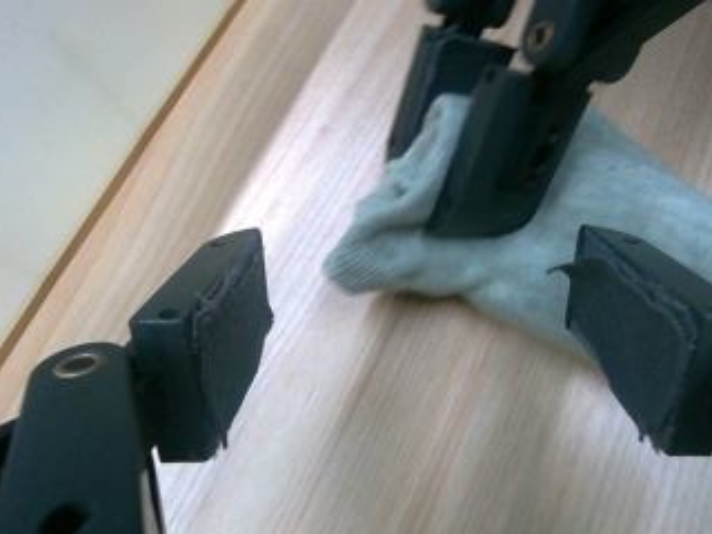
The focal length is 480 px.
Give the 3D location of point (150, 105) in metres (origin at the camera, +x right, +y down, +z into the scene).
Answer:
(-0.070, -0.055, 0.168)

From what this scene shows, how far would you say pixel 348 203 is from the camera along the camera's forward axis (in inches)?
5.83

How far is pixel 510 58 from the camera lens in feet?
0.349

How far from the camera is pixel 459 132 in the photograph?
0.335 ft

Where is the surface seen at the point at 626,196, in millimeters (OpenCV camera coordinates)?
(58, -15, 100)

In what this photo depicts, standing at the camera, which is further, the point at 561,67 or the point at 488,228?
the point at 488,228

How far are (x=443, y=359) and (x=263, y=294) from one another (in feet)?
0.165

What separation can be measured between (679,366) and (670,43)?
133mm

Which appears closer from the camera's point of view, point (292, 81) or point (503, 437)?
point (503, 437)

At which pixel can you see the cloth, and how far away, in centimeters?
(635, 212), 9.8 centimeters

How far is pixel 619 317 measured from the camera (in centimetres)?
7.0

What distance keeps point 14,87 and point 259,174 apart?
0.066 m

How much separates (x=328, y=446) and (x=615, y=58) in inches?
4.20

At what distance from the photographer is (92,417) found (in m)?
0.064

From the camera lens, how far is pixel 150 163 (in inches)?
6.73

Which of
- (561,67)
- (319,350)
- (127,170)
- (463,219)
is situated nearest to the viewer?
(561,67)

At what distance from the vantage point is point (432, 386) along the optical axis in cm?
12.3

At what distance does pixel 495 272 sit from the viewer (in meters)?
0.117
